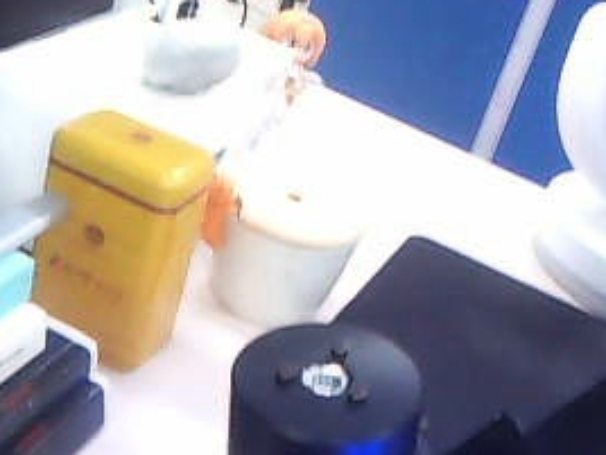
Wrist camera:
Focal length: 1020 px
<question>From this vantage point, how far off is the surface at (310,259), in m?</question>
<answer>It's roughly 0.657 m from the lens.</answer>
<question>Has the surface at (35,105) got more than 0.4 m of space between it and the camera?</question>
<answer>Yes</answer>
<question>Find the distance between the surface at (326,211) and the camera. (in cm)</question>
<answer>That's 67.6 cm.</answer>
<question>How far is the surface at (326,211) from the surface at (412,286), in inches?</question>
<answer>Roughly 5.2 in.</answer>
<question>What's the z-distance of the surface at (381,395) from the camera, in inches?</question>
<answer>About 13.2 in.</answer>
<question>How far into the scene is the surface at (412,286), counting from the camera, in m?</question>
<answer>The depth is 0.775 m.</answer>
